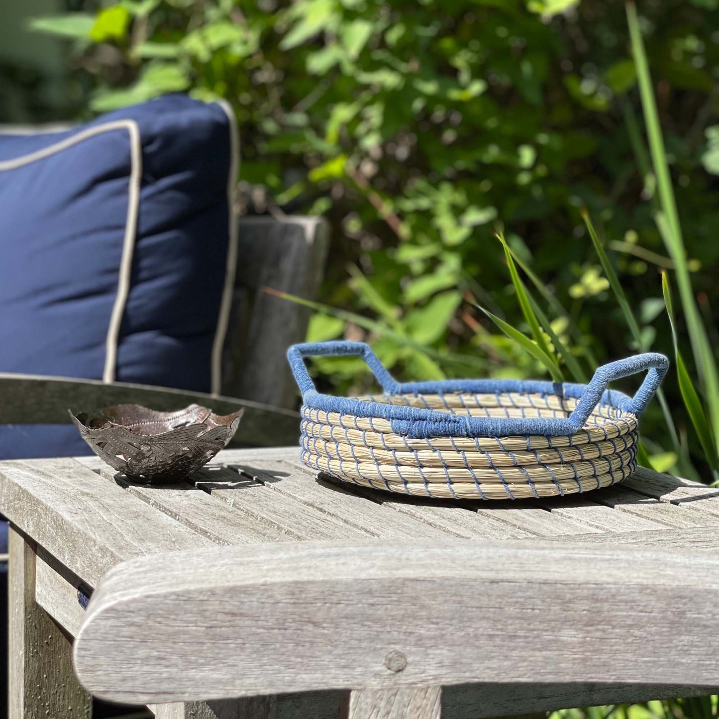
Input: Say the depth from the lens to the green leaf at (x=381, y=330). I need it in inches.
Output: ~64.9 in
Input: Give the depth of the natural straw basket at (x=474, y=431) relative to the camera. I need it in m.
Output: ~1.274 m
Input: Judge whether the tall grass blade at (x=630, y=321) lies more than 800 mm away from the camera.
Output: yes
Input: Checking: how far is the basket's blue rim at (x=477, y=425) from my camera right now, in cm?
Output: ~127.5 cm
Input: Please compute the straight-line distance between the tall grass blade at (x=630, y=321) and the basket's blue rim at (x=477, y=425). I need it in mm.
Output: ~294 mm
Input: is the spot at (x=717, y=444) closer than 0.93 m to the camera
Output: no
